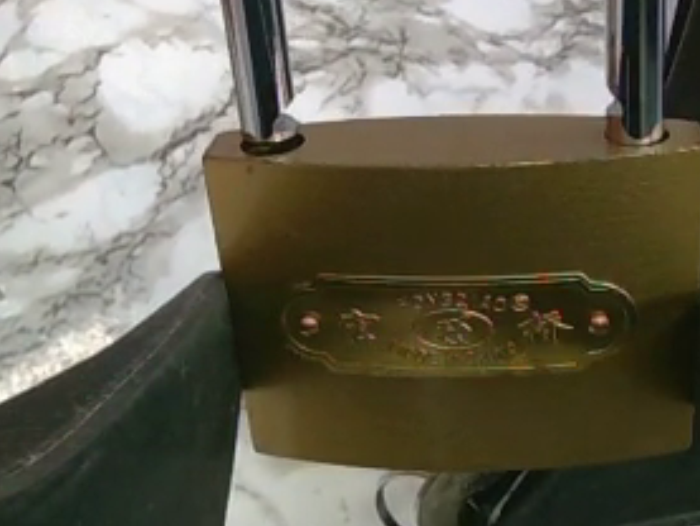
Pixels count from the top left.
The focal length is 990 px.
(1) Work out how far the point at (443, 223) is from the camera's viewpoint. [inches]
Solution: roughly 5.1 inches
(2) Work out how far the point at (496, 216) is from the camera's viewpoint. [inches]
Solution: roughly 5.0 inches
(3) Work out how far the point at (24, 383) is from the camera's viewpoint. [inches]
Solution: roughly 14.5 inches
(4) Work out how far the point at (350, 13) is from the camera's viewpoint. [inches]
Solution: roughly 20.8 inches
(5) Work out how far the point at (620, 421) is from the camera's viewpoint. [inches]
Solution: roughly 5.5 inches
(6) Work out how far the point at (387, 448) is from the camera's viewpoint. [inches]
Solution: roughly 5.8 inches
